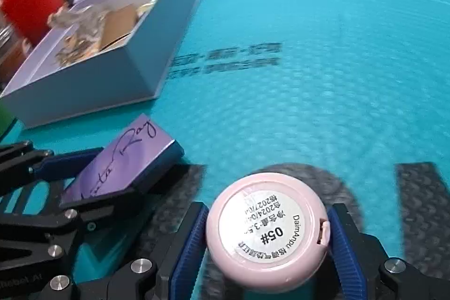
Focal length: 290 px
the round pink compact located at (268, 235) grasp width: 4.7 centimetres.
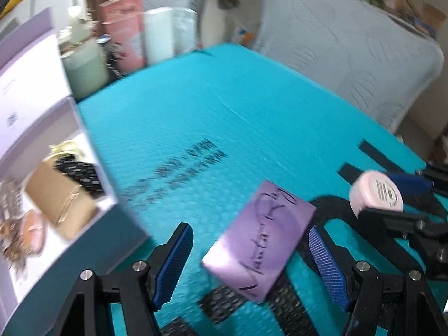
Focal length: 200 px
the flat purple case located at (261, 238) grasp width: 5.0 centimetres.
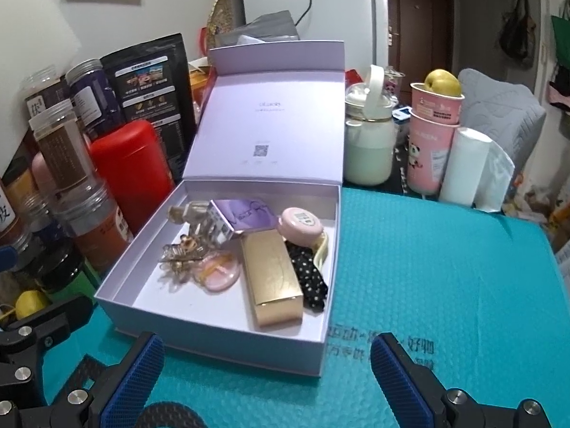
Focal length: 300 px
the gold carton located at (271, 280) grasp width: 4.6 centimetres.
